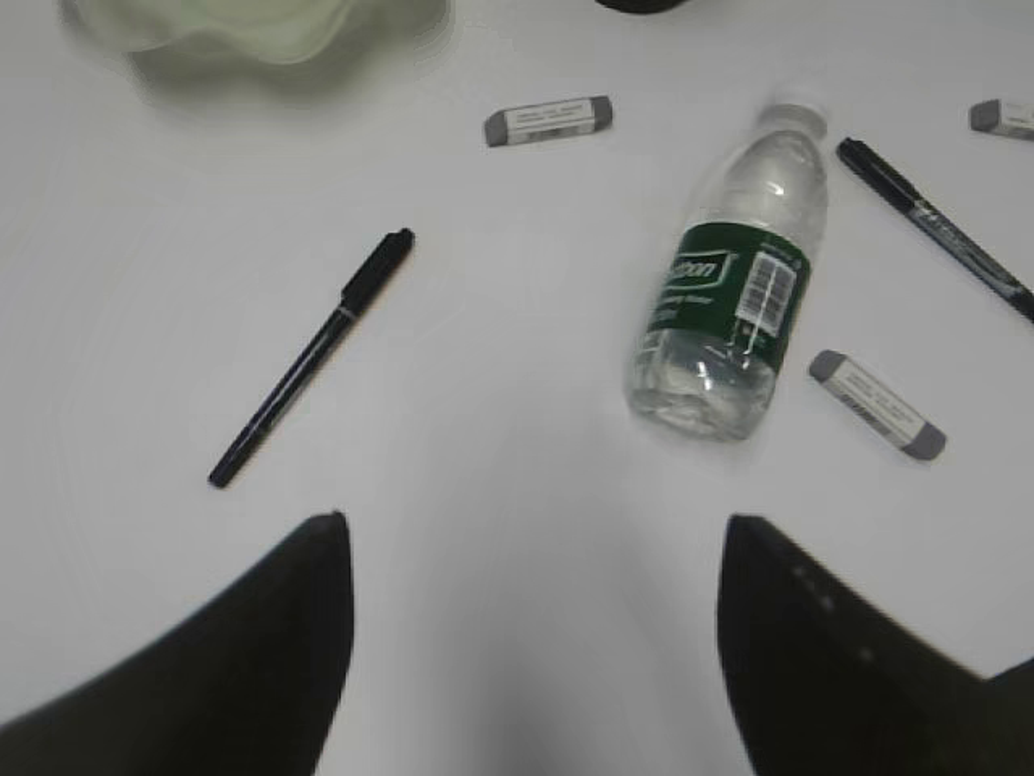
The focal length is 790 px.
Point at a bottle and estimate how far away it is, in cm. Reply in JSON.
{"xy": [708, 356], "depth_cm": 31.9}
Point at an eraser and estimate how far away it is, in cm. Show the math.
Pixel: (590, 113)
Edge pixels: (486, 130), (612, 112)
Size in pixels = √((612 − 486)² + (130 − 112)²) = 127 px
Actual size ≈ 6.5 cm
Depth = focal length × actual size / size in pixels = 790 × 6.5 / 127 = 40.4 cm
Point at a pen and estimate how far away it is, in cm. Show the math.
Pixel: (378, 267)
Edge pixels: (210, 483), (409, 230)
Size in pixels = √((409 − 210)² + (483 − 230)²) = 322 px
Actual size ≈ 14.2 cm
Depth = focal length × actual size / size in pixels = 790 × 14.2 / 322 = 34.8 cm
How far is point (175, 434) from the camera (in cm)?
34.7
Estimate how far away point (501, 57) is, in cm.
41.9
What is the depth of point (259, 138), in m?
0.39
